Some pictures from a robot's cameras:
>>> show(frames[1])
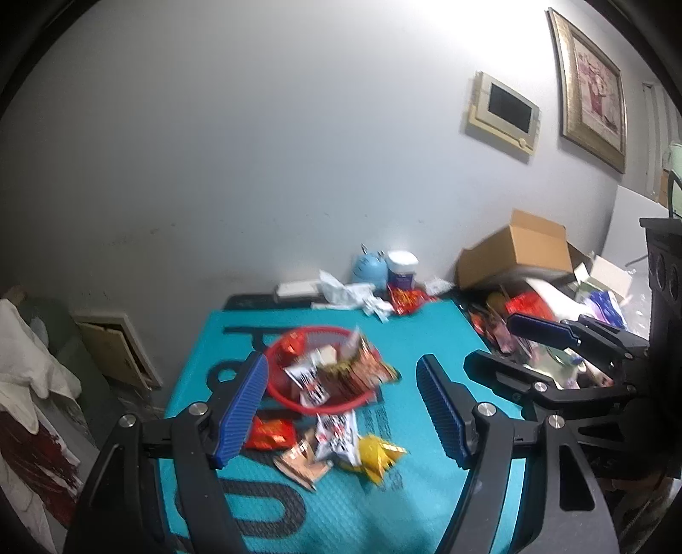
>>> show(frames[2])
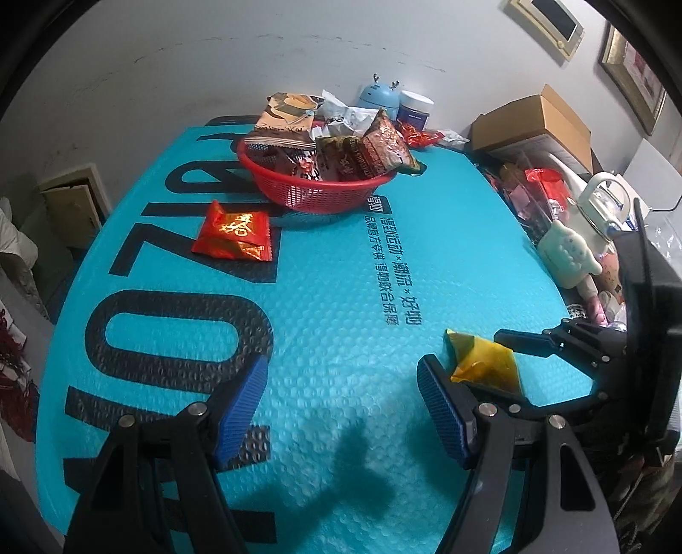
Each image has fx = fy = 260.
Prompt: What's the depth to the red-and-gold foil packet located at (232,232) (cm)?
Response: 20.8cm.

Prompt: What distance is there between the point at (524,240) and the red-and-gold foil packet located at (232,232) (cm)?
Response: 39.2cm.

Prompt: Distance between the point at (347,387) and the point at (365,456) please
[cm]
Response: 5.1cm.

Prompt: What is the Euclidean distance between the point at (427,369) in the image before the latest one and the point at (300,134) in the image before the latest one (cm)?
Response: 54.2cm.

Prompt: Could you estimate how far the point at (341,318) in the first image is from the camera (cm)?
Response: 56.1cm.

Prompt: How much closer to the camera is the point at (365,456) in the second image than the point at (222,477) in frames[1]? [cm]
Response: 10.3cm.

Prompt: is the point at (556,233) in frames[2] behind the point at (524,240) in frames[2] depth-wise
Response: No.

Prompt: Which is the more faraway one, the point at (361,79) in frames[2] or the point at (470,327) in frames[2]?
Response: The point at (361,79) in frames[2].

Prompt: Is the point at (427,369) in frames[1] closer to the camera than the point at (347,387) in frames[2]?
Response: Yes.

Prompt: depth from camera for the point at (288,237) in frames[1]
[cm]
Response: 60.4cm.

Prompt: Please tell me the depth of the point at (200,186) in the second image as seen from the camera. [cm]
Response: 27.4cm.

